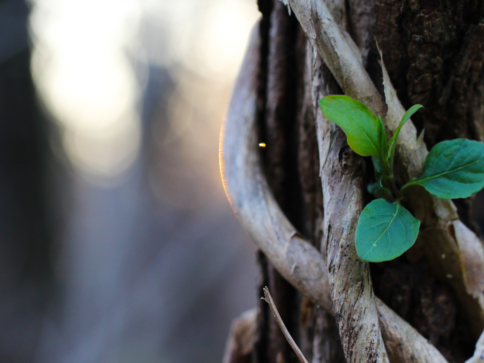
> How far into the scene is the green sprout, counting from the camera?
176mm.
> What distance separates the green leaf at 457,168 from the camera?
174mm.
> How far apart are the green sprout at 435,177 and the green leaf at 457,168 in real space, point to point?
8mm.
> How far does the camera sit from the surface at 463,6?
187mm.
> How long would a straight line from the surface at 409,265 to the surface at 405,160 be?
54mm.
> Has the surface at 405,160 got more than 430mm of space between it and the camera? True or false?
False.
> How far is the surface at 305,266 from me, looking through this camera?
199mm.
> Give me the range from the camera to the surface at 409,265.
209mm.
